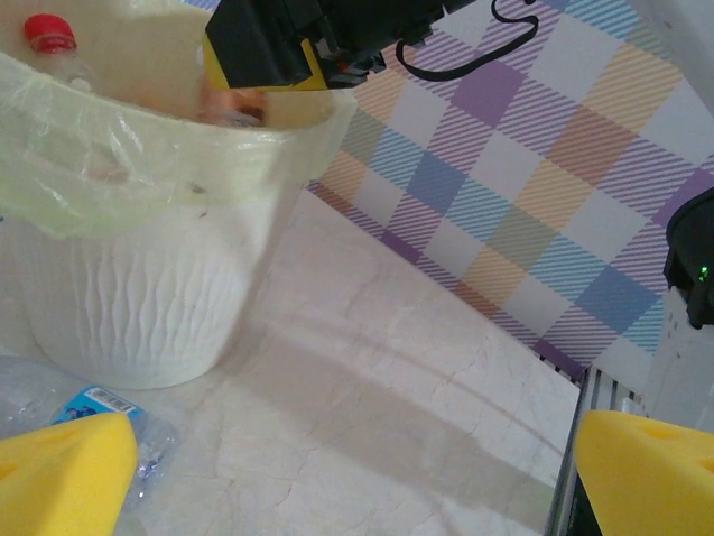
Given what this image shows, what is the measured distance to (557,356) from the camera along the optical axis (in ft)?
2.583

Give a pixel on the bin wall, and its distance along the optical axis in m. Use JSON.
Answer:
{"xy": [122, 302], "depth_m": 0.340}

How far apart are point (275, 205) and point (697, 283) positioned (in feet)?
0.981

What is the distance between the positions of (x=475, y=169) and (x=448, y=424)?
0.422 meters

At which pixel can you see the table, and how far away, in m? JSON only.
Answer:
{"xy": [369, 391], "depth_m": 0.537}

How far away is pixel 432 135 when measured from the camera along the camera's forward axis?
30.09 inches

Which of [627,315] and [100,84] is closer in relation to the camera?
[100,84]

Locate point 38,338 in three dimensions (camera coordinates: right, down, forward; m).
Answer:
(-0.301, 0.066, 0.407)

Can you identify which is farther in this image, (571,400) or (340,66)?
(571,400)

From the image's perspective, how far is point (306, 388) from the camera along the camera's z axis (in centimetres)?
50.6

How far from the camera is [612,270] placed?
69.2 cm

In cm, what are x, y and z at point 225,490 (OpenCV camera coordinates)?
(-11.8, 20.0, 39.1)

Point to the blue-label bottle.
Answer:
[111,408]

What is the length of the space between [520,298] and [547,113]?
31.3 cm

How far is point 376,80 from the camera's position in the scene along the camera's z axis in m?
0.782

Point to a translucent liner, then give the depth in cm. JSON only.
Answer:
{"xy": [100, 167], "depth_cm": 24.3}

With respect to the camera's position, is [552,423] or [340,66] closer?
[340,66]

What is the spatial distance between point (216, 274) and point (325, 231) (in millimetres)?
422

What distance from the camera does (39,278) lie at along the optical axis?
341 mm

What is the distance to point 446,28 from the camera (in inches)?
27.23

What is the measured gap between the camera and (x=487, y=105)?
70.2cm
